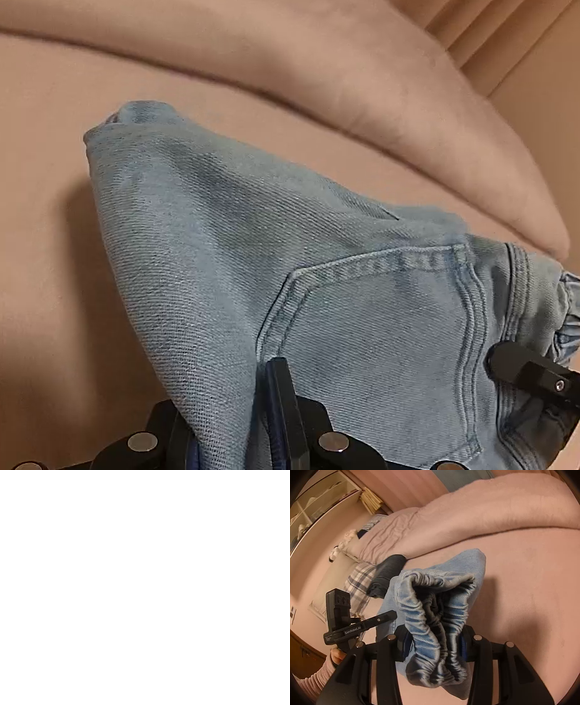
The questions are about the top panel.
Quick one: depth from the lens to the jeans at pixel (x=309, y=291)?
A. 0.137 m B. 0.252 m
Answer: A
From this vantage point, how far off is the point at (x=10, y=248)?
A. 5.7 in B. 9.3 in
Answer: A
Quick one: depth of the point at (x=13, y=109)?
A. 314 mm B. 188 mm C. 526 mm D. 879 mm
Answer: B
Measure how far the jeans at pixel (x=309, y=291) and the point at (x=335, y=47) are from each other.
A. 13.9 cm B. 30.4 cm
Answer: B
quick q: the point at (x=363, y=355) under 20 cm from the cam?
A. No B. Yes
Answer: B
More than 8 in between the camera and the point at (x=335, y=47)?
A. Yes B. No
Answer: A
